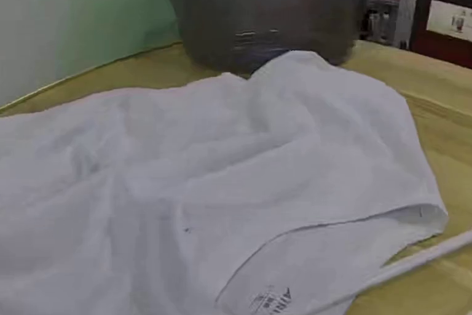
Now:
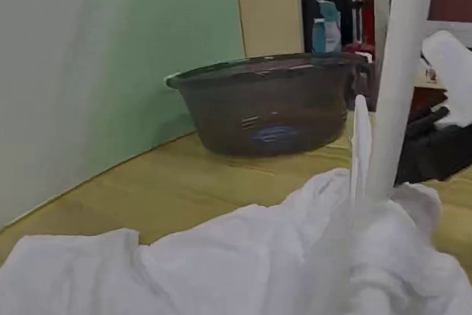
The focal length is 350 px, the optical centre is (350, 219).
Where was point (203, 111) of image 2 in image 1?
[189, 14]
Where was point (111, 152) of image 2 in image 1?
[88, 55]
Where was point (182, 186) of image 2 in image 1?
hidden
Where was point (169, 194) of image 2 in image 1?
hidden
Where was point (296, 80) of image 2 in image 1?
out of view
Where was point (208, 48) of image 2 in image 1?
out of view
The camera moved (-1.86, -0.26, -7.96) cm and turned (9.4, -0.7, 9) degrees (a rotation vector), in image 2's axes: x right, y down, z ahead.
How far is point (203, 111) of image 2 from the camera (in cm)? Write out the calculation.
Same point in image 1: (189, 14)
Lens distortion: too large to triangulate
Estimated depth ≈ 53.5 cm
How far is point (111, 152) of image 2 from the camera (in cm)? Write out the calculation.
Same point in image 1: (88, 55)
Lens distortion: too large to triangulate
Estimated depth ≈ 58.6 cm
